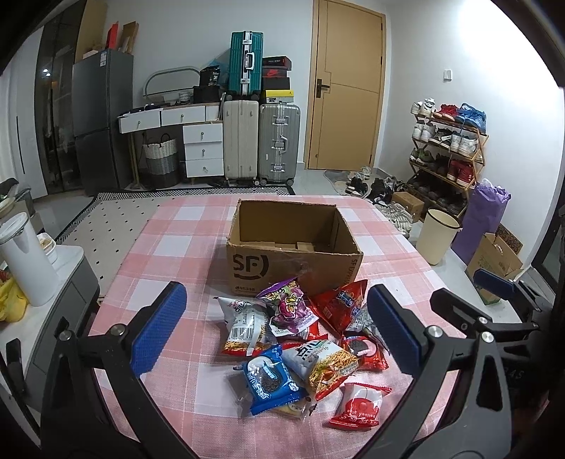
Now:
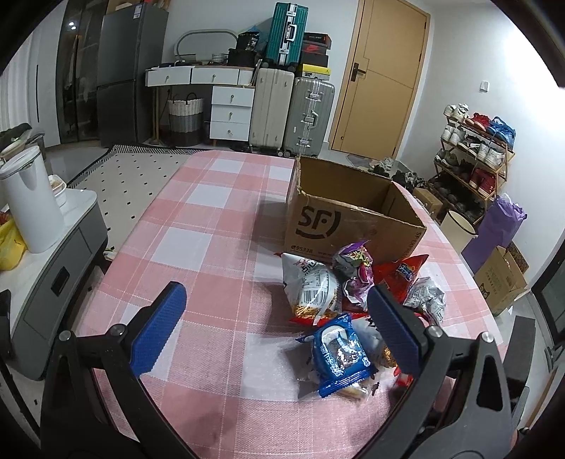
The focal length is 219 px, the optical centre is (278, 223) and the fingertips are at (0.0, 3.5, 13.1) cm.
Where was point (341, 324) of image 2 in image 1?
[268, 355]
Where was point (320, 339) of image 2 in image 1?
[247, 367]
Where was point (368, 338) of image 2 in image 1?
[297, 366]
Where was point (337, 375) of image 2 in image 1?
[263, 398]
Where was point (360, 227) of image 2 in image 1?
[291, 264]
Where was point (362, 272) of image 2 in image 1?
[283, 309]
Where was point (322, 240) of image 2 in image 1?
[259, 280]
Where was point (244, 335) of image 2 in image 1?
[197, 365]
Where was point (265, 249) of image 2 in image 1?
[217, 291]
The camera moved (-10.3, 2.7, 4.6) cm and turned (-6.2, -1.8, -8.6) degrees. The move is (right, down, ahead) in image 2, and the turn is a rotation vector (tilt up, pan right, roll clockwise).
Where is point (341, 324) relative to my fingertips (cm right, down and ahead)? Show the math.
Same point in image 1: (268, 355)
Lens distortion: too large to triangulate
Depth by eye ≈ 22.6 cm
Right of the camera ≈ 7.3 cm
Down from the camera ≈ 11.7 cm
Offset = (right, down, depth) − fingertips = (7.3, 11.7, 22.6) − (0.0, 3.5, 13.1) = (7.3, 8.2, 9.5) cm
Is that point where the fingertips would close? no
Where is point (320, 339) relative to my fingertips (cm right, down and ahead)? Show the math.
Same point in image 1: (247, 367)
Lens distortion: too large to triangulate
Depth by eye ≈ 20.7 cm
Right of the camera ≈ 4.6 cm
Down from the camera ≈ 12.4 cm
Offset = (right, down, depth) − fingertips = (4.6, 12.4, 20.7) − (0.0, 3.5, 13.1) = (4.6, 8.9, 7.6) cm
Is that point where the fingertips would close? no
